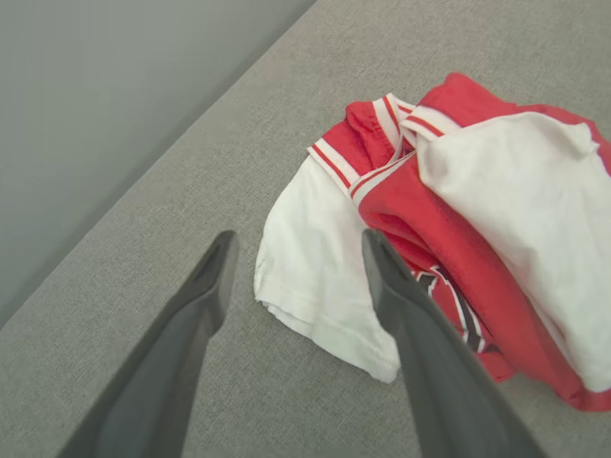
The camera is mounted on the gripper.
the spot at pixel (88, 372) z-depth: 211 millimetres
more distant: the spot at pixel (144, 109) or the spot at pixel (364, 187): The spot at pixel (144, 109)
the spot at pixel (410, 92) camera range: 260 millimetres
